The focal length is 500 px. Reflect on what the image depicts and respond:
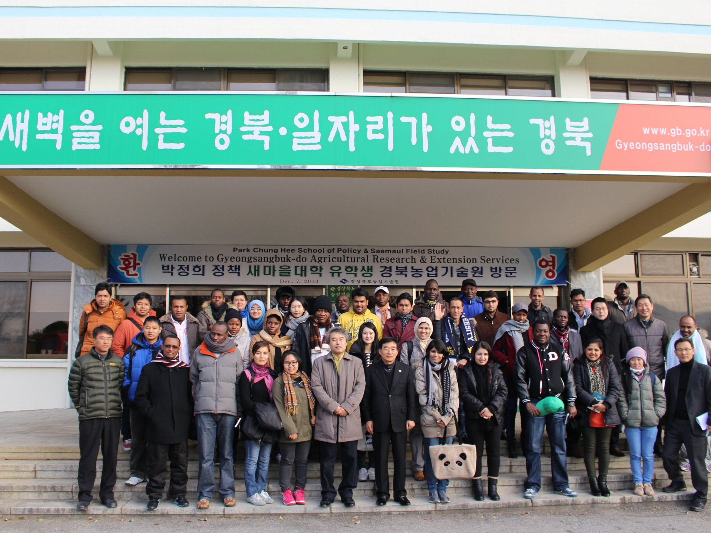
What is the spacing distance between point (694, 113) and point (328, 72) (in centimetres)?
561

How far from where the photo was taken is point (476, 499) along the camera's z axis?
190 inches

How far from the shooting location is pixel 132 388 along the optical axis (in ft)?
16.0

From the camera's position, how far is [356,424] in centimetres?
472

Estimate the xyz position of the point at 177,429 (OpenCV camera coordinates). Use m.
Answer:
(-1.62, 1.49, 4.55)

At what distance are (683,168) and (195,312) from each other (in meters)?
7.04

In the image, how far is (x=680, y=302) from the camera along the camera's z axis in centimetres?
917

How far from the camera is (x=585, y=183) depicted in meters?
5.82

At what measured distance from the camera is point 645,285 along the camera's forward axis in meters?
9.12

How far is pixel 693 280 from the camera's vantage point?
30.2 feet

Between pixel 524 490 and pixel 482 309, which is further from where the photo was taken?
pixel 482 309

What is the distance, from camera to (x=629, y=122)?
5.63m

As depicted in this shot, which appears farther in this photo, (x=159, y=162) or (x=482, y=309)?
(x=482, y=309)

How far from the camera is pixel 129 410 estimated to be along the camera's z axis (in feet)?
16.4

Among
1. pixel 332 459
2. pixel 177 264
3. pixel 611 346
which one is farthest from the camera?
pixel 177 264

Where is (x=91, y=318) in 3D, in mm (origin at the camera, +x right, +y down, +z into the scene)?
(-3014, 592, 5694)

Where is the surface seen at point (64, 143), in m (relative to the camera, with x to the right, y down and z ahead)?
(-3.04, -1.28, 5.20)

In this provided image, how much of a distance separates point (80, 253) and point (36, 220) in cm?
125

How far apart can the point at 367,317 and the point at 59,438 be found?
152 inches

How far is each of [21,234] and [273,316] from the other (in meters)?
5.76

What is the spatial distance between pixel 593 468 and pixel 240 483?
3.51 metres

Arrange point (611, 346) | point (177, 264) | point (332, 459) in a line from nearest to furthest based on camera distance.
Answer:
point (332, 459) → point (611, 346) → point (177, 264)

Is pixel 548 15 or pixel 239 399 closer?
pixel 239 399
